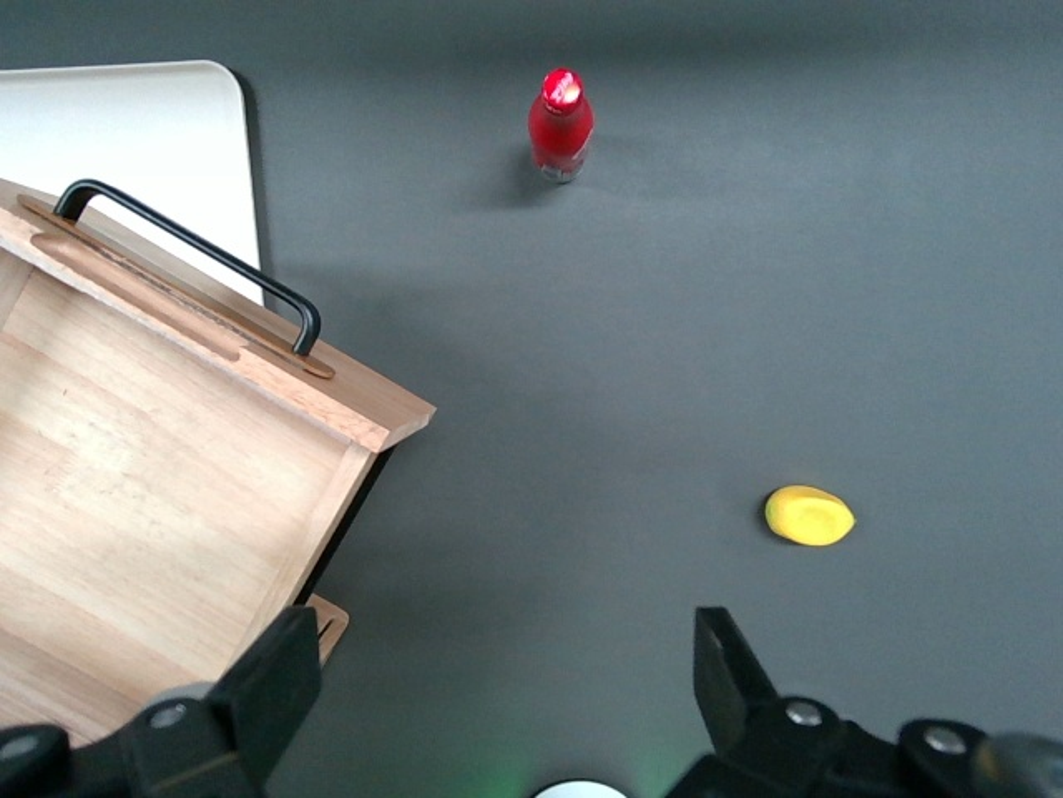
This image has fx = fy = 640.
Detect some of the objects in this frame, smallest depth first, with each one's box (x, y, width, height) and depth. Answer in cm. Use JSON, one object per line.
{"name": "wooden drawer box", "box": [0, 181, 434, 560], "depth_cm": 44.8}
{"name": "red bottle", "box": [528, 68, 65, 115], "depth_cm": 46.3}
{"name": "yellow lemon", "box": [764, 485, 91, 60], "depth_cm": 60.1}
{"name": "white tray", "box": [0, 62, 262, 242], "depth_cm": 61.8}

